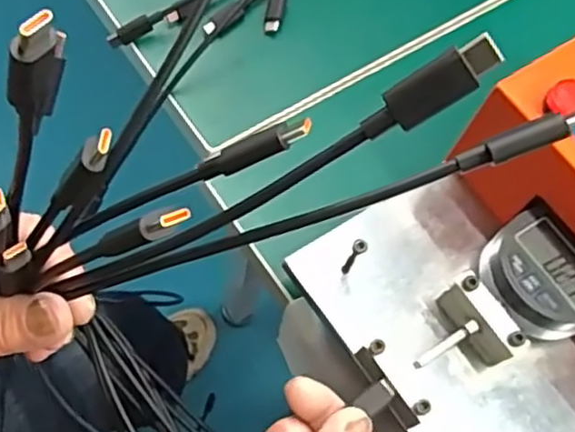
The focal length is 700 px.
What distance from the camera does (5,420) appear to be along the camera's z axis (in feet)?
1.627

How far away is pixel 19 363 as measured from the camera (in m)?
0.527

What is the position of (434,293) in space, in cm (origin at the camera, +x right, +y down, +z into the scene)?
(7.0, 3.7, 33.9)

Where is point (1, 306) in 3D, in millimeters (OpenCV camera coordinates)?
(-96, 30, 226)

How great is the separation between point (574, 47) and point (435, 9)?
0.156 meters

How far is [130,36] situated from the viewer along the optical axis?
402mm

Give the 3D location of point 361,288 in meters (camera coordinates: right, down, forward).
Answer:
(0.035, 0.035, 0.338)

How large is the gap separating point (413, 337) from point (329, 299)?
4.3 cm

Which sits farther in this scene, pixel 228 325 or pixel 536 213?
pixel 228 325

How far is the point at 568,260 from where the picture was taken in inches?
12.69

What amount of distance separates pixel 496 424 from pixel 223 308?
80.6cm

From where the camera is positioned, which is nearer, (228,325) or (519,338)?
(519,338)

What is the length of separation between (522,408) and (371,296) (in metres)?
0.082

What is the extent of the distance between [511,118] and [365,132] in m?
0.172

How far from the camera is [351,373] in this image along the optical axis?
33.5 cm

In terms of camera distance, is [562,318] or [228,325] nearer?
[562,318]

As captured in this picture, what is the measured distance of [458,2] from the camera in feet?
1.553

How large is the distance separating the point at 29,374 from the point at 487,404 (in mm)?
355

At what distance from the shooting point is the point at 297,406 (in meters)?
0.289

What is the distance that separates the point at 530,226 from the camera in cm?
32.6

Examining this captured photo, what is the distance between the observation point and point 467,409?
0.318 metres
